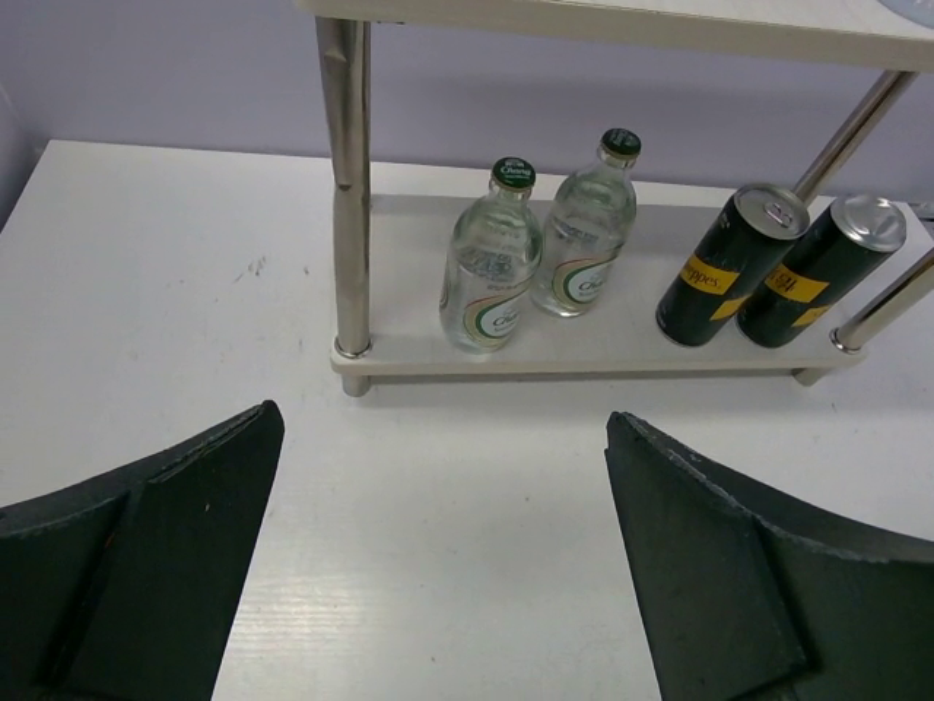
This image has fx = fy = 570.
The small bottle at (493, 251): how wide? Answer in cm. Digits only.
6.1
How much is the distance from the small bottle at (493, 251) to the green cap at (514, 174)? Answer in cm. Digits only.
5.2
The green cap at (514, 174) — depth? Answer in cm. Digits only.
34.9
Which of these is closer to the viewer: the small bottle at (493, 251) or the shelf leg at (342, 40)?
shelf leg
